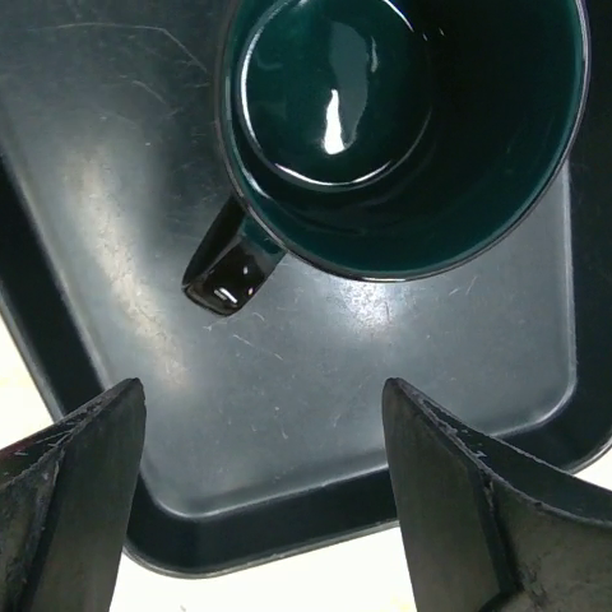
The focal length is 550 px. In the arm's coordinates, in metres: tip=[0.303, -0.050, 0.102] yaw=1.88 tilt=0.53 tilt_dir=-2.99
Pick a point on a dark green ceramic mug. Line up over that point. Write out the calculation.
Dark green ceramic mug: at (400, 129)
Where the gripper would land: (247, 289)
Gap right in the picture: about 0.058 m
Gap up in the picture: about 0.064 m
Picture right, in the arm's axes = (cos(yaw), sin(yaw)) = (cos(1.88), sin(1.88)) = (-0.304, 0.953)
Picture up, in the arm's axes = (-sin(yaw), cos(yaw)) = (-0.953, -0.304)
Move = gap right * picture right + gap up * picture up = 0.058 * (-0.304, 0.953) + 0.064 * (-0.953, -0.304) = (-0.079, 0.036) m
Target = tip + move = (0.303, -0.050) + (-0.079, 0.036) = (0.224, -0.014) m
Distance to move = sqrt((-0.079)^2 + 0.036^2) = 0.087 m
Already lined up (within 0.02 m)? 0.087 >= 0.02, so no
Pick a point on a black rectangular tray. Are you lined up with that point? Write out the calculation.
Black rectangular tray: at (56, 191)
Where the gripper would land: (247, 289)
Gap right in the picture: about -0.071 m
Gap up in the picture: about 0.041 m
Picture right, in the arm's axes = (cos(yaw), sin(yaw)) = (cos(1.88), sin(1.88)) = (-0.304, 0.953)
Picture up, in the arm's axes = (-sin(yaw), cos(yaw)) = (-0.953, -0.304)
Move = gap right * picture right + gap up * picture up = -0.071 * (-0.304, 0.953) + 0.041 * (-0.953, -0.304) = (-0.017, -0.080) m
Target = tip + move = (0.303, -0.050) + (-0.017, -0.080) = (0.286, -0.130) m
Distance to move = sqrt((-0.017)^2 + (-0.080)^2) = 0.082 m
Lined up (within 0.02 m)? 0.082 >= 0.02, so no
